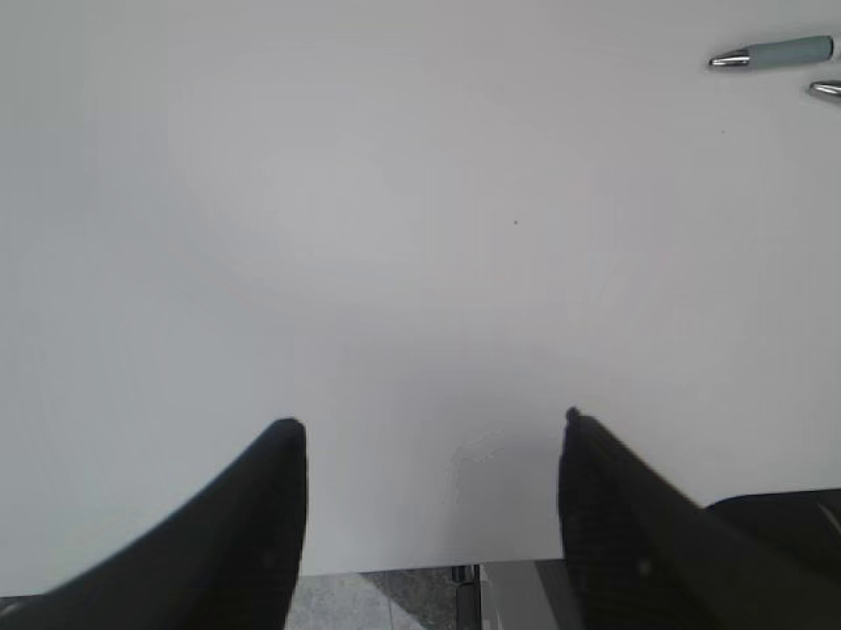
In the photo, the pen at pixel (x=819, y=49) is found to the right of the gripper.
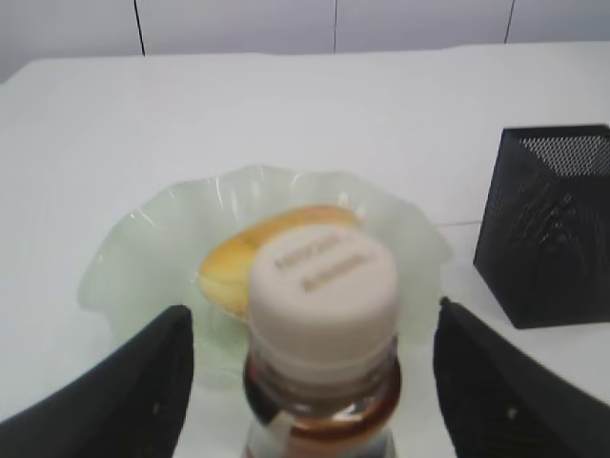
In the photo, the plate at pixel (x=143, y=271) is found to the left of the gripper.
